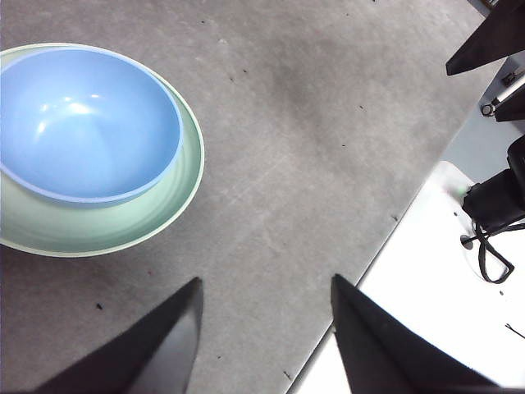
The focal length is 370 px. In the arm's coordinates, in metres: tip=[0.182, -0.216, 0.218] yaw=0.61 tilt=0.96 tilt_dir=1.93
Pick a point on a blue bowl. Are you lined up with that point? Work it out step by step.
Blue bowl: pixel (92, 125)
Going straight down, the gripper lands at: (182, 369)
Offset right in the picture ≈ -0.098 m
Offset up in the picture ≈ 0.167 m
Picture right, in the arm's axes = (cos(yaw), sin(yaw)) = (cos(0.61), sin(0.61)) = (0.820, 0.573)
Picture up, in the arm's axes = (-sin(yaw), cos(yaw)) = (-0.573, 0.820)
Move = offset right · picture right + offset up · picture up = -0.098 · (0.820, 0.573) + 0.167 · (-0.573, 0.820) = (-0.176, 0.081) m
New position = tip + move = (0.182, -0.216) + (-0.176, 0.081) = (0.006, -0.135) m
Distance to move = √((-0.176)² + 0.081²) = 0.194 m
Lined up (within 0.02 m)? 0.194 ≥ 0.02, so no
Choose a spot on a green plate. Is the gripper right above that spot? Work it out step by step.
Green plate: pixel (38, 226)
Going straight down, the gripper lands at: (182, 369)
Offset right in the picture ≈ -0.107 m
Offset up in the picture ≈ 0.071 m
Picture right, in the arm's axes = (cos(yaw), sin(yaw)) = (cos(0.61), sin(0.61)) = (0.820, 0.573)
Picture up, in the arm's axes = (-sin(yaw), cos(yaw)) = (-0.573, 0.820)
Move = offset right · picture right + offset up · picture up = -0.107 · (0.820, 0.573) + 0.071 · (-0.573, 0.820) = (-0.128, -0.003) m
New position = tip + move = (0.182, -0.216) + (-0.128, -0.003) = (0.054, -0.219) m
Distance to move = √((-0.128)² + (-0.003)²) = 0.128 m
Lined up (within 0.02 m)? 0.128 ≥ 0.02, so no
